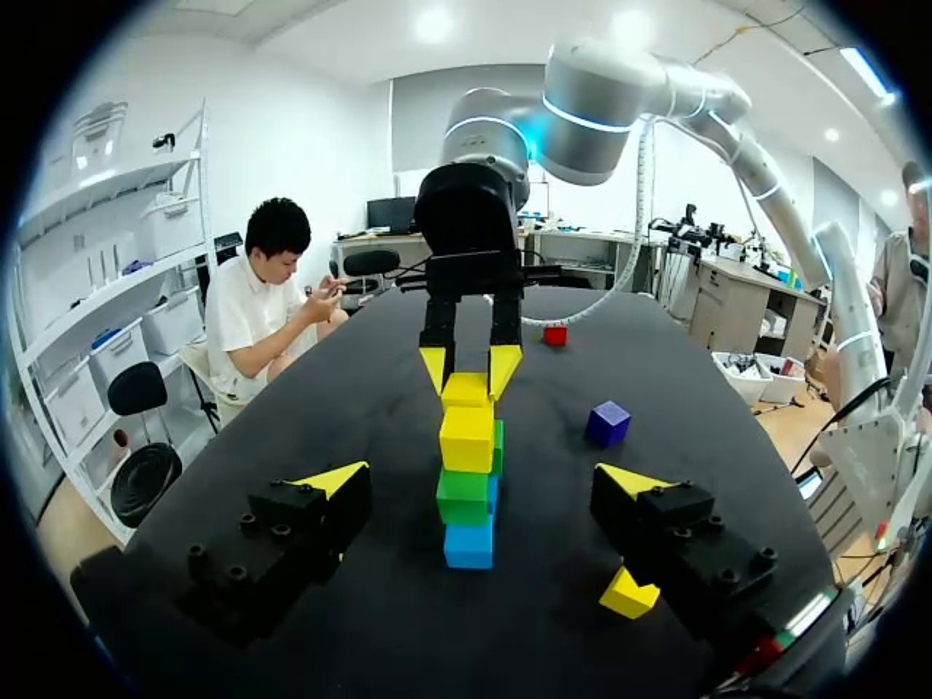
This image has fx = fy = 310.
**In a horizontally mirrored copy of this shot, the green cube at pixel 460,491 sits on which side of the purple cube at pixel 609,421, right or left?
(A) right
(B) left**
(A) right

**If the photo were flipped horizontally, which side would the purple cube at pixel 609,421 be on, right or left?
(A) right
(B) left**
(B) left

